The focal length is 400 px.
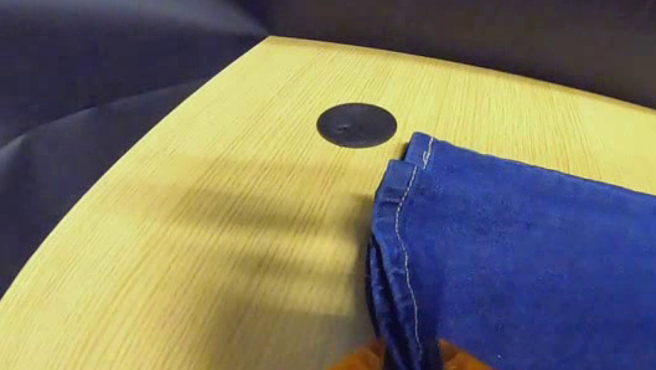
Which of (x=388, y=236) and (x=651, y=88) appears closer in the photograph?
(x=388, y=236)

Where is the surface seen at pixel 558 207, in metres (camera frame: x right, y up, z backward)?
(0.132, -0.016, -0.200)

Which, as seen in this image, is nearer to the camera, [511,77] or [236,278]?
[236,278]

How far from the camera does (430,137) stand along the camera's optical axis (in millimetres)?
249

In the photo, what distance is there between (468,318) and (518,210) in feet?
0.269

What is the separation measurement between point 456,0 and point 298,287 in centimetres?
26.8

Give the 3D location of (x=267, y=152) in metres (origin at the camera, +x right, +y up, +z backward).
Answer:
(-0.040, 0.024, -0.254)

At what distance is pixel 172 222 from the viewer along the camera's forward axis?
0.207m

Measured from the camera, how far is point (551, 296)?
0.159 metres

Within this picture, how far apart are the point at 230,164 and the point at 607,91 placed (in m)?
0.342

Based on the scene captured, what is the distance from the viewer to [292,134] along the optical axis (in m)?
0.269

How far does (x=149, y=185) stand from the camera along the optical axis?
0.751ft

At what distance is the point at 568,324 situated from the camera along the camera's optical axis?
14.6 cm

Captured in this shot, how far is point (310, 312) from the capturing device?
0.552 feet

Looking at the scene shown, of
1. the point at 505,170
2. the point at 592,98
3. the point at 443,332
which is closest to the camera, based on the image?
the point at 443,332

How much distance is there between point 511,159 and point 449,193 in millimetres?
74

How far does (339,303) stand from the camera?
172mm

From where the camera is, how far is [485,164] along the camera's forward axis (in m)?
0.228

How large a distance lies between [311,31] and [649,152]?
0.340m

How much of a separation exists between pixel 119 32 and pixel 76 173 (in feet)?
0.609

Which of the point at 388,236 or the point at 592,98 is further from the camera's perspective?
the point at 592,98

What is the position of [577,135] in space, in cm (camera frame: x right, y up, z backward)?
(19.7, 4.5, -26.9)

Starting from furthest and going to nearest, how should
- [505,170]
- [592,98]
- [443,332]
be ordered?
[592,98], [505,170], [443,332]
